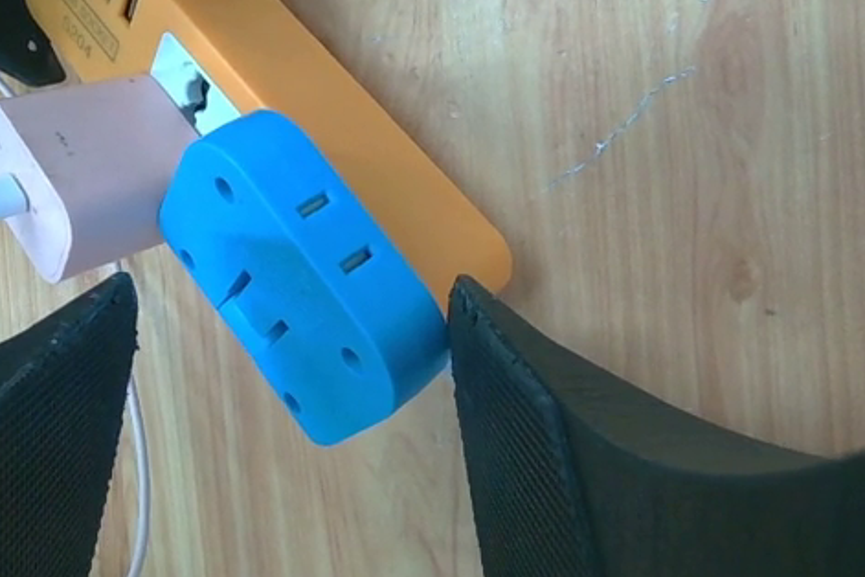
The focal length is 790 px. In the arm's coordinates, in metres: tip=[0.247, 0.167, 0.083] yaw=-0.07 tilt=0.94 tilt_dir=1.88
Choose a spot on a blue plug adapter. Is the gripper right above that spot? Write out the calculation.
Blue plug adapter: pixel (314, 291)
Where the gripper would land: (290, 294)
Gap right in the picture ≈ 0.008 m
Gap up in the picture ≈ 0.002 m
Picture right, in the arm's axes = (cos(yaw), sin(yaw)) = (cos(-0.07), sin(-0.07)) = (0.998, -0.070)
Picture up, in the arm's axes = (-sin(yaw), cos(yaw)) = (0.070, 0.998)
Move = gap right × picture right + gap up × picture up = 0.008 × (0.998, -0.070) + 0.002 × (0.070, 0.998) = (0.008, 0.001) m
New position = tip + move = (0.247, 0.167) + (0.008, 0.001) = (0.255, 0.168) m
Length of the move = √(0.008² + 0.001²) = 0.008 m
Lined up (within 0.02 m)? 0.008 < 0.02, so yes
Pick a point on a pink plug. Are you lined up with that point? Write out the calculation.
Pink plug: pixel (87, 140)
Where the gripper would land: (290, 294)
Gap right in the picture ≈ -0.053 m
Gap up in the picture ≈ 0.029 m
Picture right, in the arm's axes = (cos(yaw), sin(yaw)) = (cos(-0.07), sin(-0.07)) = (0.998, -0.070)
Picture up, in the arm's axes = (-sin(yaw), cos(yaw)) = (0.070, 0.998)
Move = gap right × picture right + gap up × picture up = -0.053 × (0.998, -0.070) + 0.029 × (0.070, 0.998) = (-0.051, 0.033) m
New position = tip + move = (0.247, 0.167) + (-0.051, 0.033) = (0.196, 0.200) m
Length of the move = √((-0.051)² + 0.033²) = 0.061 m
Lined up (within 0.02 m)? 0.061 ≥ 0.02, so no
